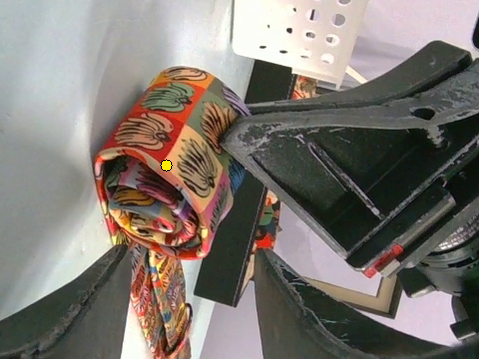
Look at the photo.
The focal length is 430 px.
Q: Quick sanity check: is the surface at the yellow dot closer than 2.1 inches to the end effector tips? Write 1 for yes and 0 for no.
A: 1
